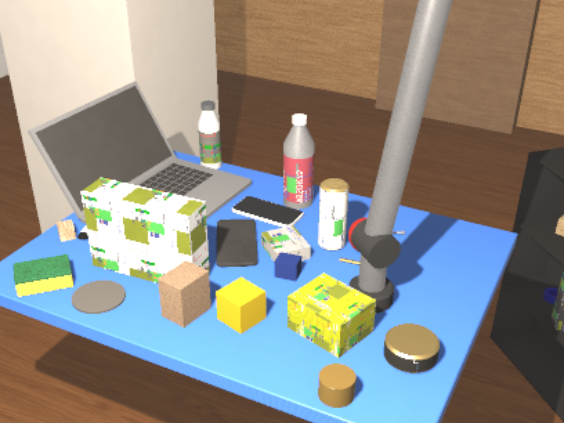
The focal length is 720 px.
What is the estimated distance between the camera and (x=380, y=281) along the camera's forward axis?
47.44 inches

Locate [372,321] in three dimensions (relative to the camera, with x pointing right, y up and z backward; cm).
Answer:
(14.7, -17.8, -116.3)

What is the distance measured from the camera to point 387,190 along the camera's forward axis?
1.122 meters

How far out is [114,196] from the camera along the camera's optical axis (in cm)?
124.3

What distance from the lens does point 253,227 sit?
1.443 metres

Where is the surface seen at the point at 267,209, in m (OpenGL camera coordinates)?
(-0.030, 0.004, -1.505)

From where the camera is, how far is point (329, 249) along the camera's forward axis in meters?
1.380

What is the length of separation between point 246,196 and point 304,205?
128 mm

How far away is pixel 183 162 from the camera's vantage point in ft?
5.516

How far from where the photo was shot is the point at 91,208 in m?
1.268

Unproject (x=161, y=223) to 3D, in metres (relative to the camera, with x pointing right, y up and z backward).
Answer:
(-0.204, -0.020, -1.217)

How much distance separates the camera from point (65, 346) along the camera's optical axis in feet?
7.569

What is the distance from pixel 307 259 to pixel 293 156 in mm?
227

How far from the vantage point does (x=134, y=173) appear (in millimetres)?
1596

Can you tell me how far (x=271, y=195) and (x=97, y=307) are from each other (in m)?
0.495
